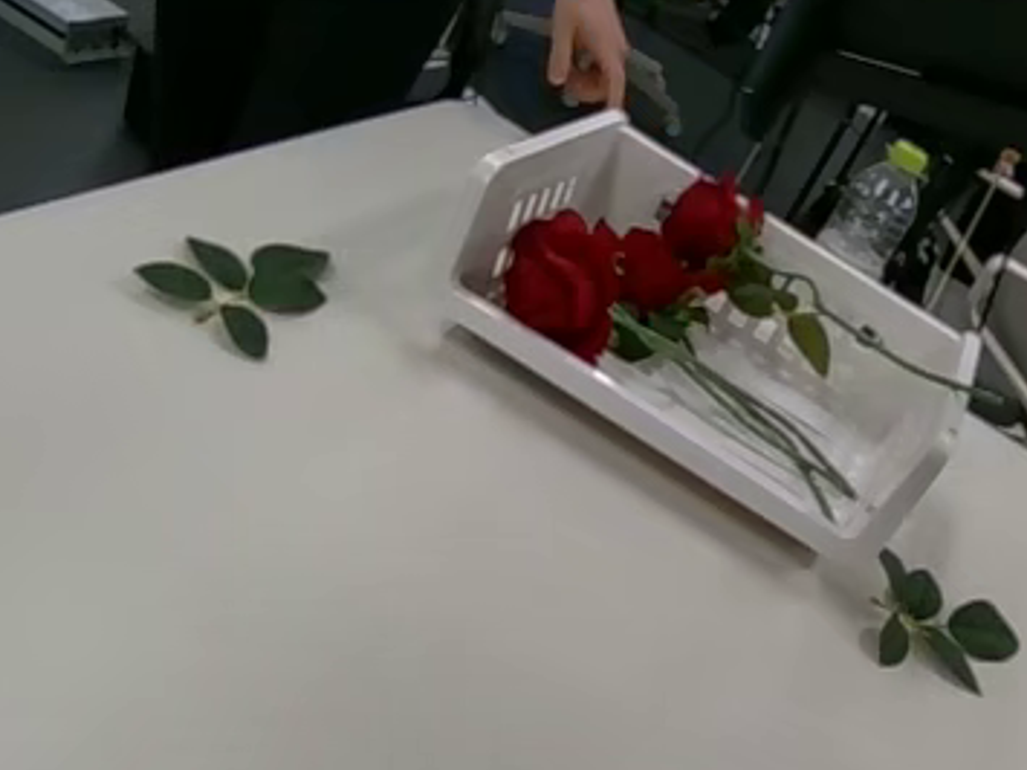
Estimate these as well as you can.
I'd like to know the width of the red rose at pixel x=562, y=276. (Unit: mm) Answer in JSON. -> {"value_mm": 78}
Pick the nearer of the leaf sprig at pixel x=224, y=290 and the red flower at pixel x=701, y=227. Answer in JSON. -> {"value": "leaf sprig"}
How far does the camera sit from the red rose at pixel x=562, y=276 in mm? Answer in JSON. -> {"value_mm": 773}
